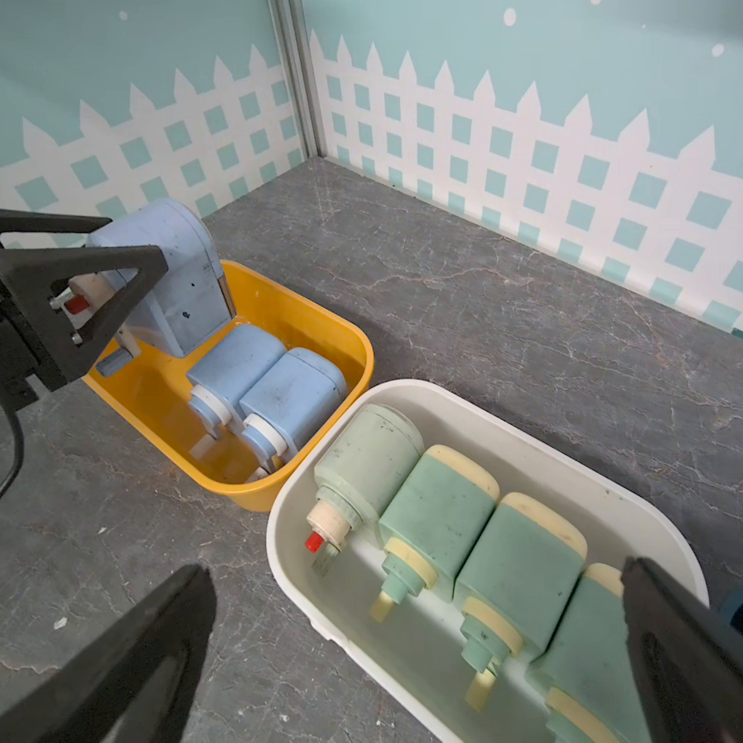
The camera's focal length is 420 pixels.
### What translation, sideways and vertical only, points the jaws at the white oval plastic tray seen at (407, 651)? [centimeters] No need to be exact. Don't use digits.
left by one centimetre, then down by nineteen centimetres

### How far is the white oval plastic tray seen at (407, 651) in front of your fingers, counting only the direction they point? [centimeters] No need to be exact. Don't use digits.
ten centimetres

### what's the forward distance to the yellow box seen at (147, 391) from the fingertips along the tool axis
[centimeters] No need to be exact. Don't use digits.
twenty-eight centimetres

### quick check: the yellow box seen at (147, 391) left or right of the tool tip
left

